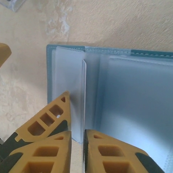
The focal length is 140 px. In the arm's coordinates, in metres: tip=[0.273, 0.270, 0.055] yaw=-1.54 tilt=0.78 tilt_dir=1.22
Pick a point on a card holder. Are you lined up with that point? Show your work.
Card holder: pixel (136, 101)
Spot straight below the gripper: (110, 118)
Error right in the picture ≈ 0.022 m
Error up in the picture ≈ 0.020 m
Picture right, in the arm's axes = (cos(yaw), sin(yaw)) = (cos(-1.54), sin(-1.54)) = (0.031, -1.000)
Picture up, in the arm's axes = (-sin(yaw), cos(yaw)) = (1.000, 0.031)
Move = error right × picture right + error up × picture up = 0.022 × (0.031, -1.000) + 0.020 × (1.000, 0.031) = (0.021, -0.021) m
New position = tip + move = (0.273, 0.270) + (0.021, -0.021) = (0.294, 0.249) m
Length of the move = √(0.021² + (-0.021)²) = 0.030 m
Lined up (within 0.02 m)? 0.030 ≥ 0.02, so no
